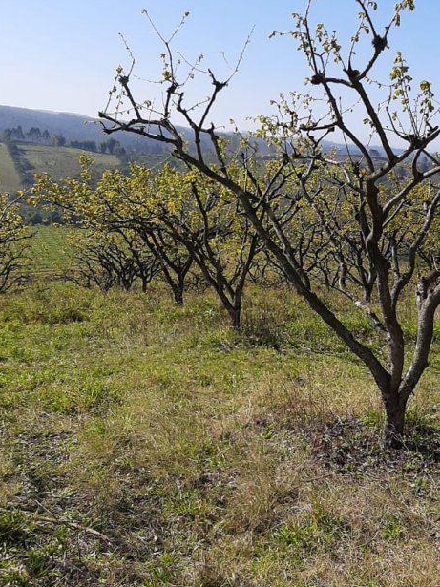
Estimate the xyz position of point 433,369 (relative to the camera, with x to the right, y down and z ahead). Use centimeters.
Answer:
(336, 120, 804)

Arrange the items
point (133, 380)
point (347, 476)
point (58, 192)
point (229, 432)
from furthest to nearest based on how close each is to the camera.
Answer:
point (58, 192), point (133, 380), point (229, 432), point (347, 476)

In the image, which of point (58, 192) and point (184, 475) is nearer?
point (184, 475)

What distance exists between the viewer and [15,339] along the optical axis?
10189 millimetres

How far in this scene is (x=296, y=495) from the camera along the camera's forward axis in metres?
4.71

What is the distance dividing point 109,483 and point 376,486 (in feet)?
8.04

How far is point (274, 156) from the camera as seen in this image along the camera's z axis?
8.23 metres

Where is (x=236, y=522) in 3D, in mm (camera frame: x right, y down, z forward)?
(141, 1874, 4340)

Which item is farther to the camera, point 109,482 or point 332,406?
point 332,406

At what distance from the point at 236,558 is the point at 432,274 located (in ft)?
10.3

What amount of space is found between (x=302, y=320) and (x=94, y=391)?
525 centimetres

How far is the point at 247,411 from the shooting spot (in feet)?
20.9

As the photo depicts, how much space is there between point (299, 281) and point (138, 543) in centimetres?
276

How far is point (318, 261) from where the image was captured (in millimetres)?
15816

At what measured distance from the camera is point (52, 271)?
45278 millimetres

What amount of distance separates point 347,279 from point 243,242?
35.6 ft

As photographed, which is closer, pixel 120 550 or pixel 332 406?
pixel 120 550

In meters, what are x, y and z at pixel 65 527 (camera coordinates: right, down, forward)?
(-1.23, 1.88, 4.39)

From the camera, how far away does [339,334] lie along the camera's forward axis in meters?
5.39

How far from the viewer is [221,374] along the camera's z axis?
810 cm

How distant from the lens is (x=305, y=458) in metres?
5.29

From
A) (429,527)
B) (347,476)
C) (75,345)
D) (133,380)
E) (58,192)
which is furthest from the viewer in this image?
(58,192)

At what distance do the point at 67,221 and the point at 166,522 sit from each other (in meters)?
18.9
